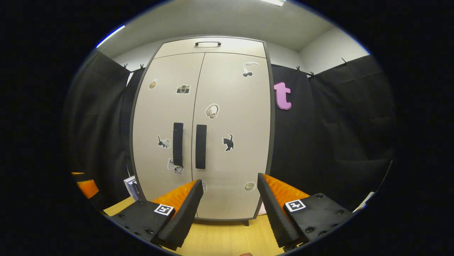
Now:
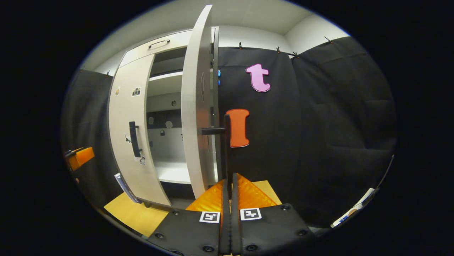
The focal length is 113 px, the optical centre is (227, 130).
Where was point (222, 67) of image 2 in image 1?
hidden
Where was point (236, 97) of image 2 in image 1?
hidden
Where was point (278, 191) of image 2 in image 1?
hidden
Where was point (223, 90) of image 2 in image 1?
hidden
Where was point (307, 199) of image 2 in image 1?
hidden
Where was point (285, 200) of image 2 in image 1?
hidden
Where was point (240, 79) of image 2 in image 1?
hidden
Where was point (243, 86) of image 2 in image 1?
hidden
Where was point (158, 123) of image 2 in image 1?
hidden
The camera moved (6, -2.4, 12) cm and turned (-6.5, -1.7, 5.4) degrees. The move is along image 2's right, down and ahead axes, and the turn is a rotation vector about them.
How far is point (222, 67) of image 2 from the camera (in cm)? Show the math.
Same point in image 1: hidden, so can't triangulate
Depth by eye ~ 74.5 cm
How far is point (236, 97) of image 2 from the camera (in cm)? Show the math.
Same point in image 1: hidden, so can't triangulate
Depth by eye ~ 78.4 cm
